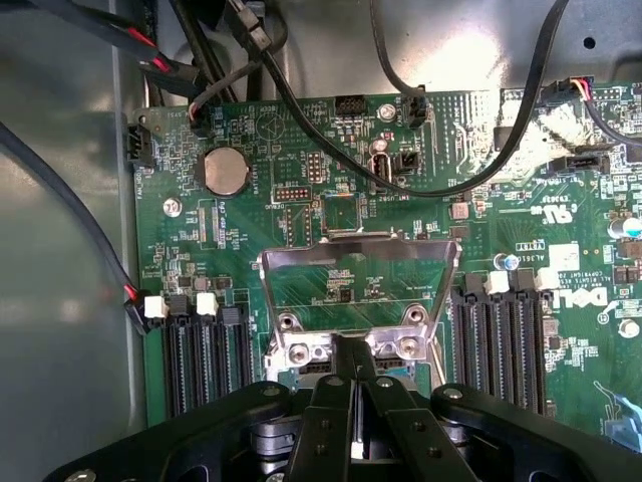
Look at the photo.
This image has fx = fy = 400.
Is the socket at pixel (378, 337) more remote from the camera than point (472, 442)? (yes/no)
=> yes
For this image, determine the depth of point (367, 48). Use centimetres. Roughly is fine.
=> Close to 18cm.
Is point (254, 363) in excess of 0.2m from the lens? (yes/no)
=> no
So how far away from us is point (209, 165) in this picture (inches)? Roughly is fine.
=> Its depth is about 7in.
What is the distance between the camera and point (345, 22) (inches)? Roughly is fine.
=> It's 7in away.
